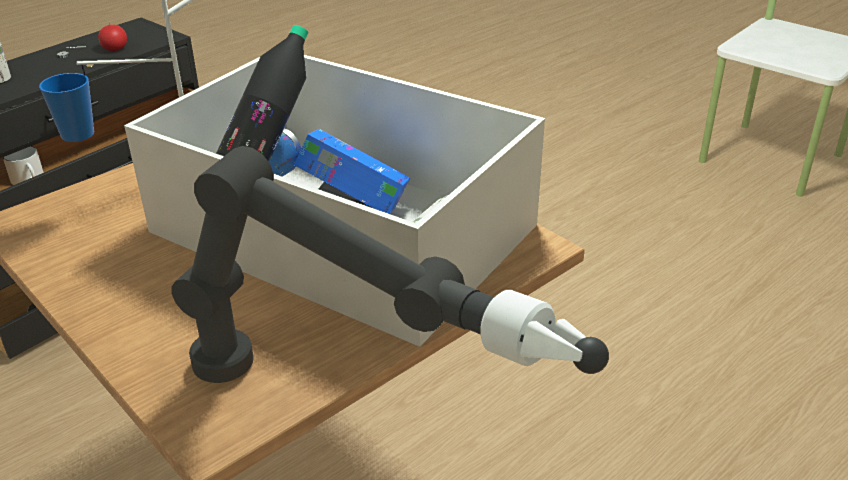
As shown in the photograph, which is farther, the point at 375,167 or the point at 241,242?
the point at 375,167

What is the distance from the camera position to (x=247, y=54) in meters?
4.292

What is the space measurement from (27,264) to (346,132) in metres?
0.643

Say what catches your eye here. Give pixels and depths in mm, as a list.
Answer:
- bottle (268, 97): 1490 mm
- ball (592, 355): 994 mm

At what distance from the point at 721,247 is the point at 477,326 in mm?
2038

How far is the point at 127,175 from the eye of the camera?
179.5 cm

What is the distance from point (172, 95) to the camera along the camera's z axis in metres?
2.868

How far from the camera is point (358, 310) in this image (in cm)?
139.2

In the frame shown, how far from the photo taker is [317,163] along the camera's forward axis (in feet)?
5.274

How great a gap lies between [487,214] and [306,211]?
401mm

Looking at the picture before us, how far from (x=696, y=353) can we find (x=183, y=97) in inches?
63.37

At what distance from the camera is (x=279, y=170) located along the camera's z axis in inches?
62.97

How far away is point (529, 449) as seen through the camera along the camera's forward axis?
7.196 feet

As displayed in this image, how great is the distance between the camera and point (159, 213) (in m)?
1.572

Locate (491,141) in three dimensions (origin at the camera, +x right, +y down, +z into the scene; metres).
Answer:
(0.122, -0.178, 1.578)

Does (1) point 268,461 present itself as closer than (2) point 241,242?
No

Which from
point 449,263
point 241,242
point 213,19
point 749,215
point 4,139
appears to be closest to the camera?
point 449,263

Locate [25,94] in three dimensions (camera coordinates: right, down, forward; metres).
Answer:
(-1.088, -0.397, 2.389)
